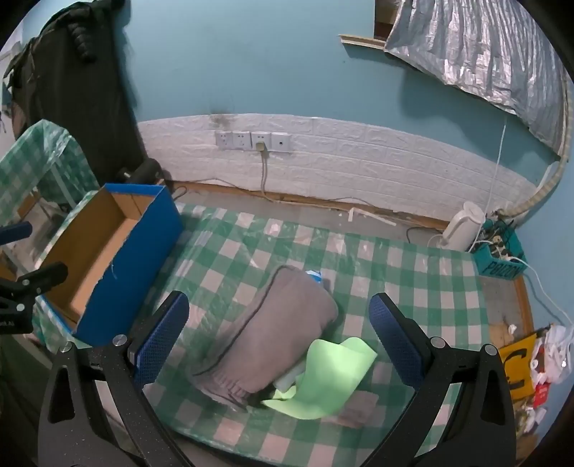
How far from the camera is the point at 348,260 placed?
0.377 meters

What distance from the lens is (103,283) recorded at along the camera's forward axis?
23.5cm

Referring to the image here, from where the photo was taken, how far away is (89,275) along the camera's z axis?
1.197 ft

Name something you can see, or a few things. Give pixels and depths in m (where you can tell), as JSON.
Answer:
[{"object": "dark coat", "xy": [70, 72]}, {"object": "white kettle", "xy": [463, 226], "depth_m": 0.625}, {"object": "box", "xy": [121, 258], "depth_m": 0.272}, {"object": "grey folded cloth", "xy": [276, 323], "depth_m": 0.249}, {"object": "light green cloth", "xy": [323, 374], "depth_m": 0.212}]

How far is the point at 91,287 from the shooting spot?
0.348m

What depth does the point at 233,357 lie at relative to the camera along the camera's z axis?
0.217 m

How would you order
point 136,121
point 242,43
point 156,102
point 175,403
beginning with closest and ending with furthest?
point 175,403 < point 242,43 < point 156,102 < point 136,121

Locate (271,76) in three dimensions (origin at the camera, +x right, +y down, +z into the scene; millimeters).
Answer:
(-21, -554, 645)

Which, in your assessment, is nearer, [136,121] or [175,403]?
[175,403]

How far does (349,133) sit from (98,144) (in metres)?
1.104

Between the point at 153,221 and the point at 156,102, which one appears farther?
the point at 156,102

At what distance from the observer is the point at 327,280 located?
0.361 metres

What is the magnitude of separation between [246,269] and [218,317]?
9.5cm

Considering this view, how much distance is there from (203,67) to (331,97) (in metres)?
0.504

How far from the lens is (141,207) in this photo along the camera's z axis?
1.428 feet

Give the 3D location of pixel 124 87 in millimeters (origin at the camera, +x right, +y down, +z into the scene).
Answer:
(-780, -741, 740)

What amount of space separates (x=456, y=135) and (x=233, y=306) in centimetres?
92.0

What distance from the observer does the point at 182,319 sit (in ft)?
0.313
